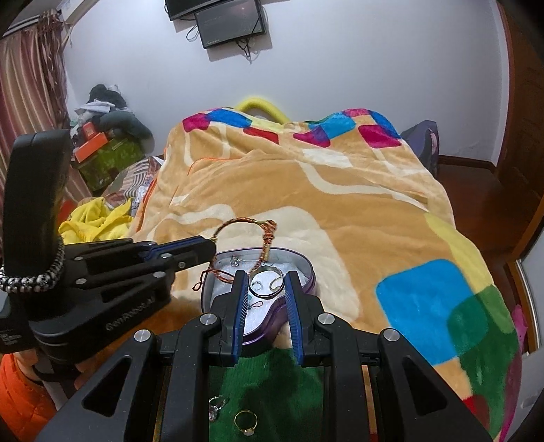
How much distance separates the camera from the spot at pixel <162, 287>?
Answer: It's about 10.2 centimeters away.
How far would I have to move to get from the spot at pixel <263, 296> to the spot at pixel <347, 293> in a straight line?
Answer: Straight line: 7.5 centimeters.
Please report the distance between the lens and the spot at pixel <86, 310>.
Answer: I'd say 6.0 centimeters.
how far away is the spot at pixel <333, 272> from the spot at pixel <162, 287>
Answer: I get 15.3 centimeters.
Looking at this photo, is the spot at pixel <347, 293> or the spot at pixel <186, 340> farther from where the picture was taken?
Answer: The spot at pixel <347, 293> is farther.
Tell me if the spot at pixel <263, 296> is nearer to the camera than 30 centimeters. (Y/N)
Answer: Y.
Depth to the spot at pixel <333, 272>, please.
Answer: Approximately 19.7 centimeters.
